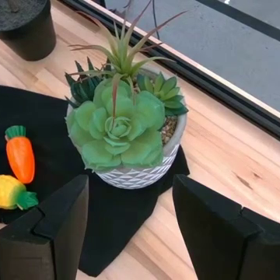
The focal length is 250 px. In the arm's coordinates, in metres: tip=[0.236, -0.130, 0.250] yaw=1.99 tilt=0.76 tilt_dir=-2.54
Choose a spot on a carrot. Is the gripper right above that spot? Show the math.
Carrot: pixel (20, 156)
Going straight down, the gripper lands at: (150, 227)
Gap right in the picture ≈ -0.188 m
Gap up in the picture ≈ 0.100 m
Picture right, in the arm's axes = (cos(yaw), sin(yaw)) = (cos(1.99), sin(1.99)) = (-0.407, 0.913)
Picture up, in the arm's axes = (-sin(yaw), cos(yaw)) = (-0.913, -0.407)
Move = gap right × picture right + gap up × picture up = -0.188 × (-0.407, 0.913) + 0.100 × (-0.913, -0.407) = (-0.015, -0.212) m
New position = tip + move = (0.236, -0.130) + (-0.015, -0.212) = (0.221, -0.342) m
Distance to move = √((-0.015)² + (-0.212)²) = 0.213 m
Lined up (within 0.02 m)? 0.213 ≥ 0.02, so no
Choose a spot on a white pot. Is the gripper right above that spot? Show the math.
White pot: pixel (133, 178)
Going straight down, the gripper lands at: (150, 227)
Gap right in the picture ≈ -0.016 m
Gap up in the picture ≈ 0.051 m
Picture right, in the arm's axes = (cos(yaw), sin(yaw)) = (cos(1.99), sin(1.99)) = (-0.407, 0.913)
Picture up, in the arm's axes = (-sin(yaw), cos(yaw)) = (-0.913, -0.407)
Move = gap right × picture right + gap up × picture up = -0.016 × (-0.407, 0.913) + 0.051 × (-0.913, -0.407) = (-0.040, -0.035) m
New position = tip + move = (0.236, -0.130) + (-0.040, -0.035) = (0.196, -0.165) m
Distance to move = √((-0.040)² + (-0.035)²) = 0.053 m
Lined up (within 0.02 m)? 0.053 ≥ 0.02, so no
